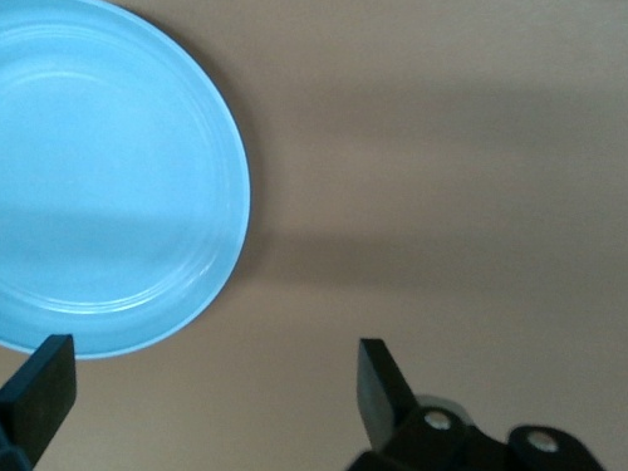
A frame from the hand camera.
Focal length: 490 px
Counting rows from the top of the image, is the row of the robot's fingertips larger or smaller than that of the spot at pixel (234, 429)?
Smaller.
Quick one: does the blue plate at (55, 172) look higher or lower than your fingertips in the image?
Higher.
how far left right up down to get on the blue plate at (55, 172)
3.8 inches to the left; 1.9 inches up.
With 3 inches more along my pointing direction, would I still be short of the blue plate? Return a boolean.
True
